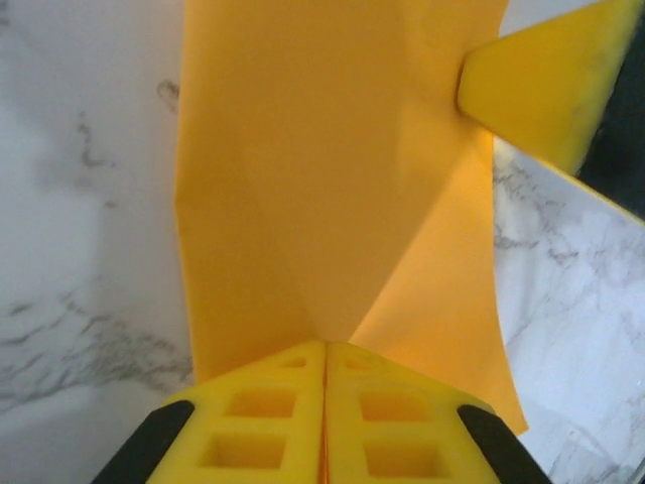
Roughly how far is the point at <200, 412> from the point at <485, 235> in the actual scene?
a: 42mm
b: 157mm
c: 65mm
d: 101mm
d
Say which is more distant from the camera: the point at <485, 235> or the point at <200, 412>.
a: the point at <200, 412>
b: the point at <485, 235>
b
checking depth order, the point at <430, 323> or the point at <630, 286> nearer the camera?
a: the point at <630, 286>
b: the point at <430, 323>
b
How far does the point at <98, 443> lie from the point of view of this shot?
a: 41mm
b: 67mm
b
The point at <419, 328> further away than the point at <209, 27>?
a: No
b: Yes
b
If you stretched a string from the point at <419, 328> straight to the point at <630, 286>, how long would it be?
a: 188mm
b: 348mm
a
